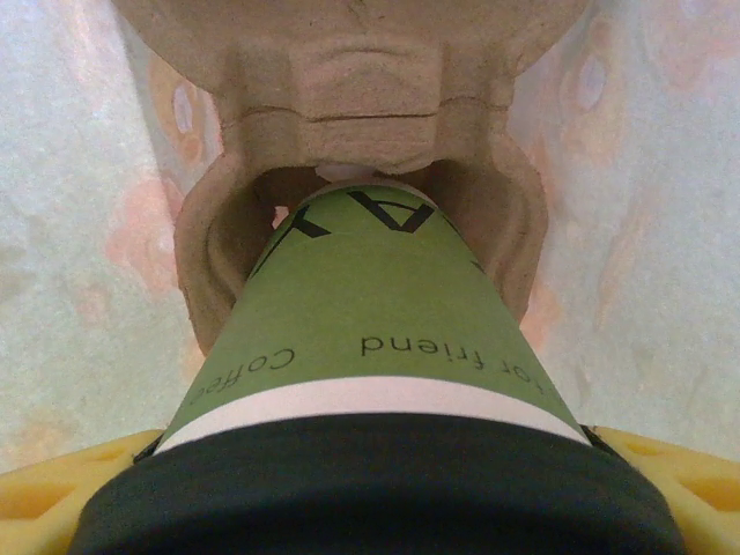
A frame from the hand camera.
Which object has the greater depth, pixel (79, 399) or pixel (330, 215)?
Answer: Pixel (79, 399).
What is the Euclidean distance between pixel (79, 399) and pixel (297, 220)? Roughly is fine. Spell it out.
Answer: Twenty-two centimetres.
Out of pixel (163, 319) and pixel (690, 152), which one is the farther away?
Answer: Pixel (163, 319).
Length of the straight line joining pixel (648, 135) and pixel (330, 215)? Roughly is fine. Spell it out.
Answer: Twelve centimetres.
